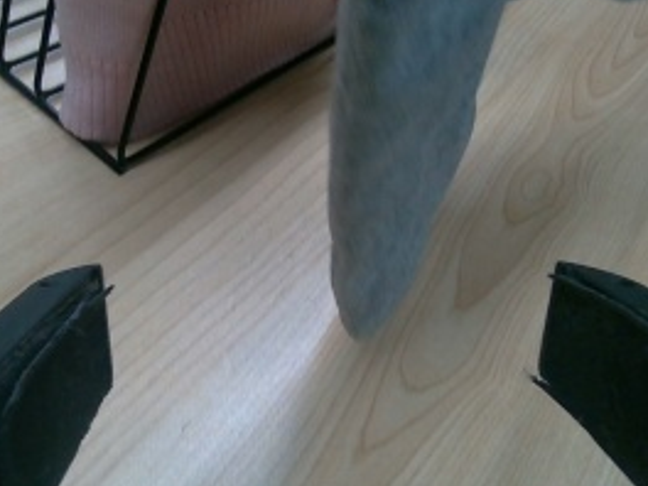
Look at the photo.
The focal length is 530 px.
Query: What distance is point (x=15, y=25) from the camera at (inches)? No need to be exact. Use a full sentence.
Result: The distance from the camera to point (x=15, y=25) is 11 in.
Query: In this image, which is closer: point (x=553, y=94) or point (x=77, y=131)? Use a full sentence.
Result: Of point (x=553, y=94) and point (x=77, y=131), the camera is closer to point (x=77, y=131).
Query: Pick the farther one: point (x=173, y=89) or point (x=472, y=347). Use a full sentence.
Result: Seen from the camera, of point (x=173, y=89) and point (x=472, y=347) the further one is point (x=173, y=89).
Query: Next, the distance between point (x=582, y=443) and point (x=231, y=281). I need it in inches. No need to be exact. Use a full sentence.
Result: Point (x=582, y=443) and point (x=231, y=281) sit about 5 in from each other.
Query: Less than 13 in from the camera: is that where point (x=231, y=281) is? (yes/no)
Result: yes
